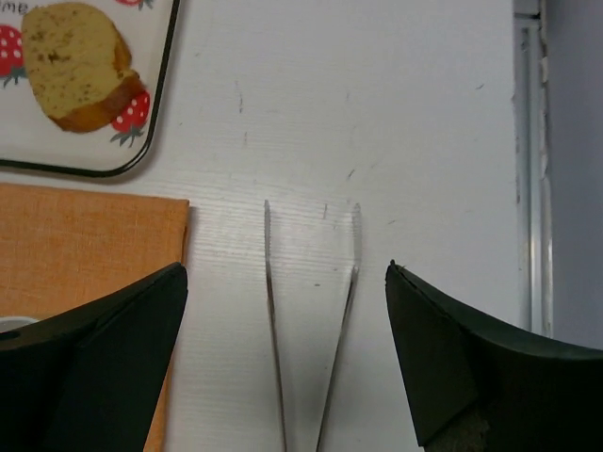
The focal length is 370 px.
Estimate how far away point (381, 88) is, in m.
0.37
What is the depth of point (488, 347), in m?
0.07
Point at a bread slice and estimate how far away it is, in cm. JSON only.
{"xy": [76, 54], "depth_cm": 33.4}
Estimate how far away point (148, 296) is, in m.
0.11
